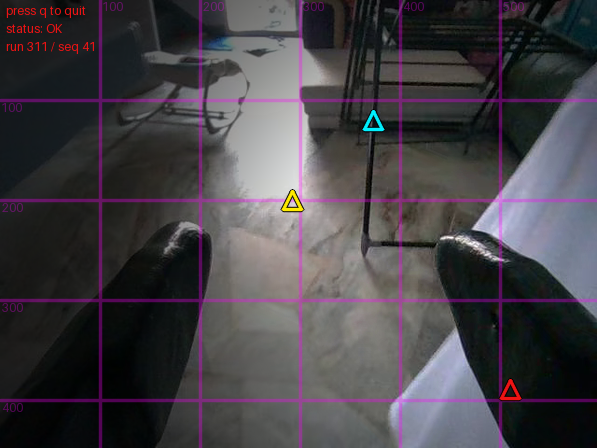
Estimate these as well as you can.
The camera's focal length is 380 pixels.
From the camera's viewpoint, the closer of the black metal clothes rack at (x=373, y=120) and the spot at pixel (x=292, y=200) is the black metal clothes rack at (x=373, y=120).
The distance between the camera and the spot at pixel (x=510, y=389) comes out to 6.9 centimetres.
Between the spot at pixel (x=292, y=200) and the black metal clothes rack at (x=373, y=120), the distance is 41.0 centimetres.
